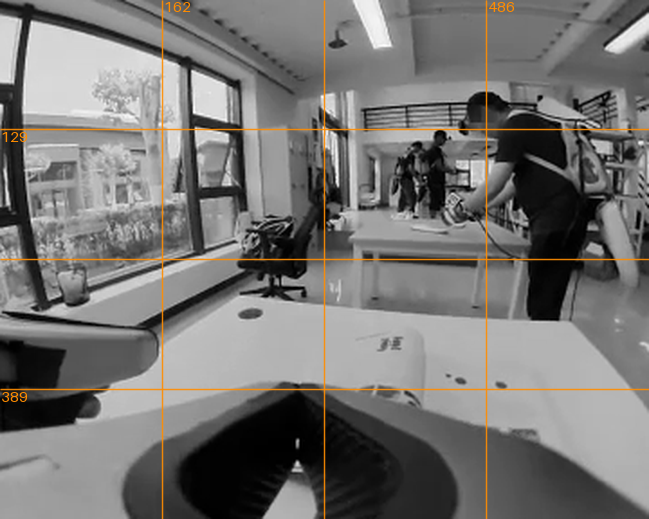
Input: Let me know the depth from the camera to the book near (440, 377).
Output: About 0.36 metres.
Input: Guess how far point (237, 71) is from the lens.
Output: About 2.78 metres.
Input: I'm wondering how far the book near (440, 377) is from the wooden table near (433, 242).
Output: About 1.14 metres.
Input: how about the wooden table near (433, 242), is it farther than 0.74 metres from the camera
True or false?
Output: True.
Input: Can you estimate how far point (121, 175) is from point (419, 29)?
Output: About 3.52 metres.
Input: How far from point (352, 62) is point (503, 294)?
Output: About 3.58 metres.
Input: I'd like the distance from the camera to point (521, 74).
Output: About 3.01 metres.
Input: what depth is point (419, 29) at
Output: About 2.49 metres.
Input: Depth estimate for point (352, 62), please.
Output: About 3.38 metres.
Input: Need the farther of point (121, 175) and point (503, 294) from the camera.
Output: Point (503, 294).
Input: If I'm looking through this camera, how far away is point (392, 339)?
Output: About 0.39 metres.
